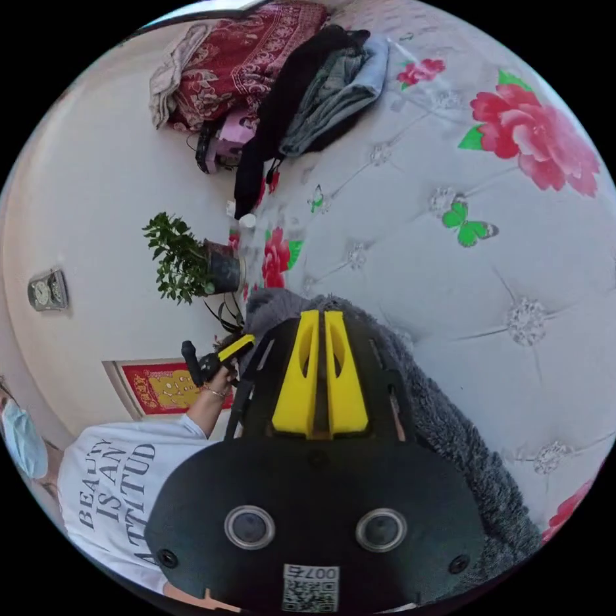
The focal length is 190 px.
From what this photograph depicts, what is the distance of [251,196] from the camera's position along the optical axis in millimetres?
614

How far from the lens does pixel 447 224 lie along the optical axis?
0.124 metres

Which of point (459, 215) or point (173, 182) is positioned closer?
point (459, 215)

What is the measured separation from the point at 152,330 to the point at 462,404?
1.529 m

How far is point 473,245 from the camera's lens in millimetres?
107

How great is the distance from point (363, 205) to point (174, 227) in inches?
26.94

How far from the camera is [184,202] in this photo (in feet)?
2.766

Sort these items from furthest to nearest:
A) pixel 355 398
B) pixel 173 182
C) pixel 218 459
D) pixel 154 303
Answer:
1. pixel 154 303
2. pixel 173 182
3. pixel 355 398
4. pixel 218 459

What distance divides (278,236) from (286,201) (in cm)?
8.7

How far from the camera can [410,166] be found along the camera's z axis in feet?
0.473

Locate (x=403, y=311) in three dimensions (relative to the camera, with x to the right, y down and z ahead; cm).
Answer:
(9.4, 0.3, 16.9)

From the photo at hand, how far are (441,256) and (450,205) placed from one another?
48mm

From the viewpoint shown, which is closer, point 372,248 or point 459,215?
point 459,215

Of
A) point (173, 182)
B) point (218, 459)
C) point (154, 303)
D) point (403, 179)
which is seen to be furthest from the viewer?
point (154, 303)

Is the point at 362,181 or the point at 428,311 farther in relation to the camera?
the point at 362,181

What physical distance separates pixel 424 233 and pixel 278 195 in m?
0.419

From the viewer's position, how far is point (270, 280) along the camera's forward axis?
18.76 inches

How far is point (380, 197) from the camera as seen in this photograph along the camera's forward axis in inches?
7.24

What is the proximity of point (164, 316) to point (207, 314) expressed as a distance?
12.63 inches

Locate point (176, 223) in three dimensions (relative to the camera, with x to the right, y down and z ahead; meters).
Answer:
(-0.487, -0.318, 0.552)

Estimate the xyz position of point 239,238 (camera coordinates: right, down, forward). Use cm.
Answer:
(-35.3, -36.1, 89.4)

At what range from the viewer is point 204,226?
955mm

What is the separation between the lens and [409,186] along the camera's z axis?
0.494ft
